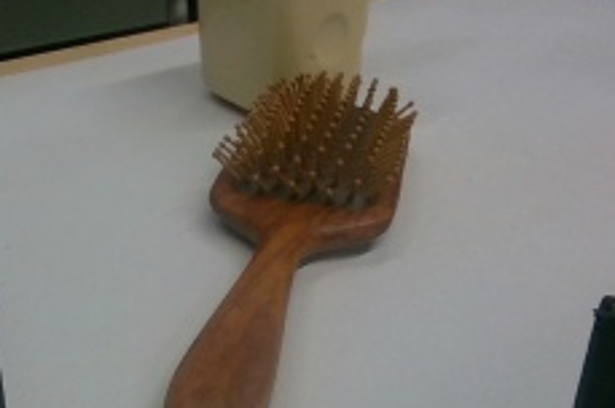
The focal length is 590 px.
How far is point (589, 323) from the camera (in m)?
0.219
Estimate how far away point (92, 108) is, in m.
0.378
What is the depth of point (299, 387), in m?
0.195
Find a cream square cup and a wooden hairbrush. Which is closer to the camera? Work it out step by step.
Cream square cup: at (283, 30), depth ~ 31.6 cm
Wooden hairbrush: at (283, 240), depth ~ 23.1 cm
Compare the depths: 23.1 < 31.6
Answer: wooden hairbrush
